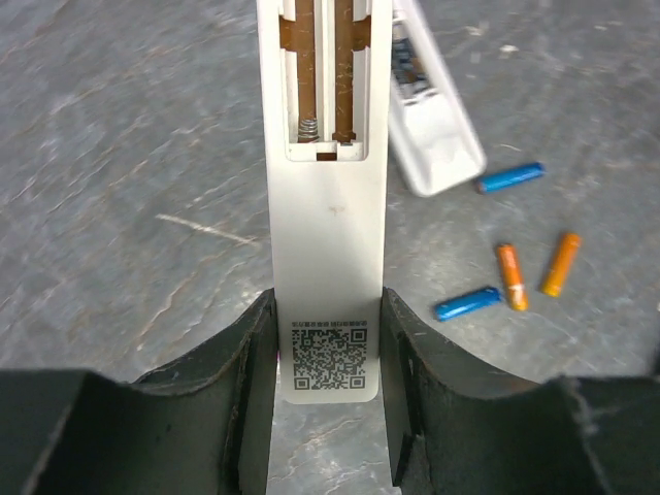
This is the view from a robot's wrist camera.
The real-world distance between point x=411, y=116 and point x=158, y=406 is approximately 0.234 m.
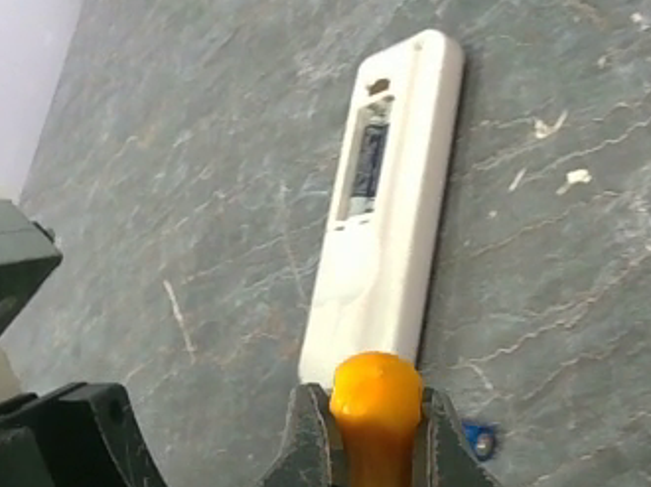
The real-world distance between point x=121, y=6 and point x=172, y=30 is approximately 0.147 m.
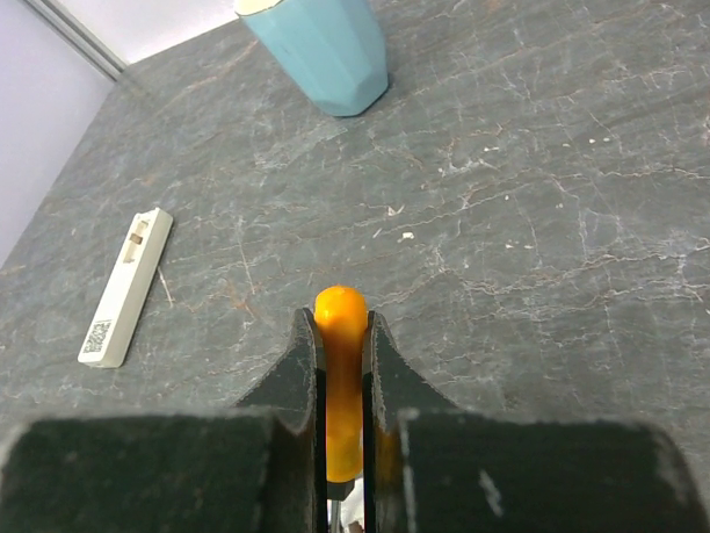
The real-world distance between point x=31, y=69 and point x=104, y=53 is approximately 0.118 m.
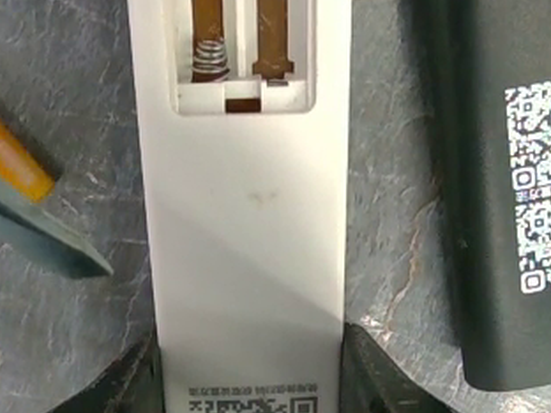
The real-world distance between point x=131, y=249 and point x=60, y=23 is approximately 0.046 m.
